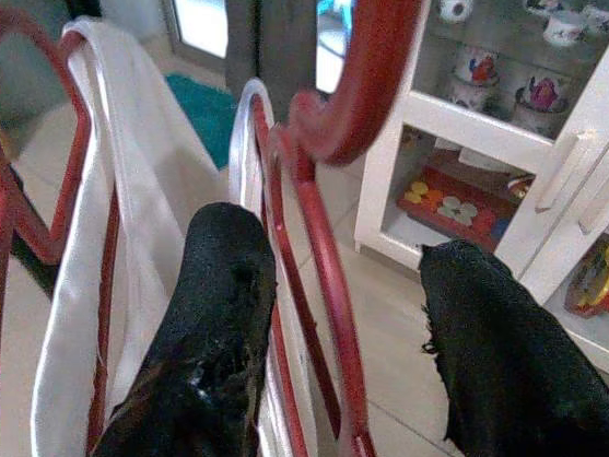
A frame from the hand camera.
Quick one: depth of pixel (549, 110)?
As far as I can tell, pixel (549, 110) is 748mm from the camera.
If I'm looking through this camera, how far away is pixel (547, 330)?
The distance between the lens and pixel (547, 330) is 69mm.
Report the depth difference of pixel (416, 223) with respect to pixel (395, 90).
Seen from the camera, pixel (416, 223) lies further off than pixel (395, 90) by about 980mm.
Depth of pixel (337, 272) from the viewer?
The camera sees pixel (337, 272) at a depth of 88mm.
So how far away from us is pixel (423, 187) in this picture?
Pixel (423, 187) has a depth from the camera of 1064mm.
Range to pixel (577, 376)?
From where the picture was taken, pixel (577, 376) is about 62mm away.
